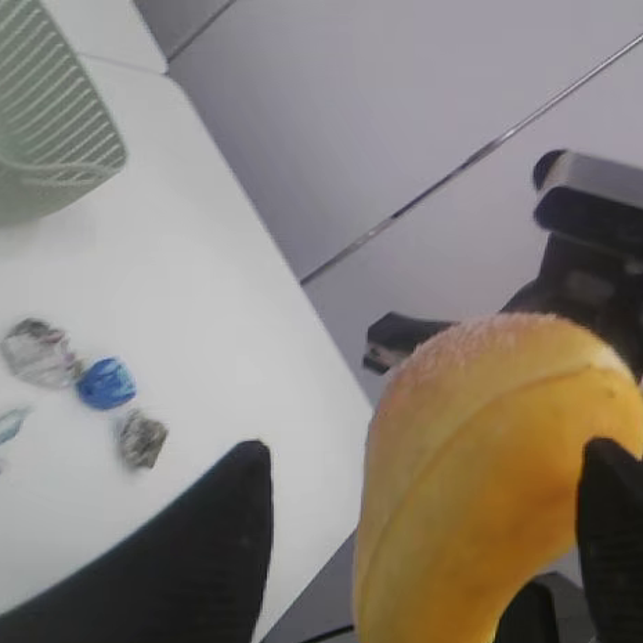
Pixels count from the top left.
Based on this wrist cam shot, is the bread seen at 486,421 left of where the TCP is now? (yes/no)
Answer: No.
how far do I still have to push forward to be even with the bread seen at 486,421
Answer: I'd say 1.6 cm.
